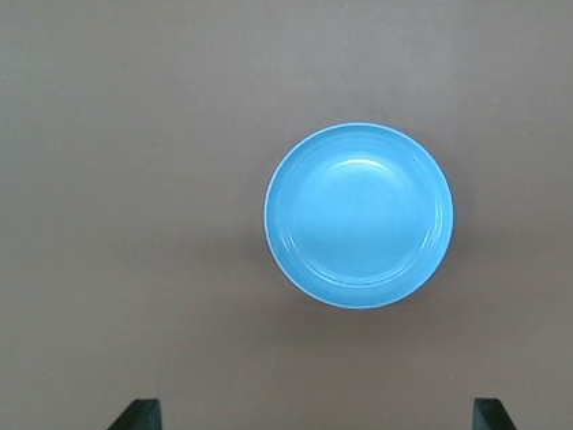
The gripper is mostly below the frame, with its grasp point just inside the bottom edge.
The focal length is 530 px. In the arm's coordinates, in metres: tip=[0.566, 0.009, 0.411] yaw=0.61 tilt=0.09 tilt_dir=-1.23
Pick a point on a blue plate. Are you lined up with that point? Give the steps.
Blue plate: pixel (358, 210)
Where the gripper would land: (352, 200)
Offset right in the image ≈ 0.006 m
Offset up in the image ≈ -0.012 m
Image right, in the arm's axes = (cos(yaw), sin(yaw)) = (cos(0.61), sin(0.61)) = (0.820, 0.573)
Image up, in the arm's axes = (-sin(yaw), cos(yaw)) = (-0.573, 0.820)
Move = offset right × image right + offset up × image up = 0.006 × (0.820, 0.573) + (-0.012) × (-0.573, 0.820) = (0.012, -0.006) m
New position = tip + move = (0.566, 0.009) + (0.012, -0.006) = (0.578, 0.003) m
Distance to move = √(0.012² + (-0.006)²) = 0.013 m
Lined up (within 0.02 m)? 0.013 < 0.02, so yes
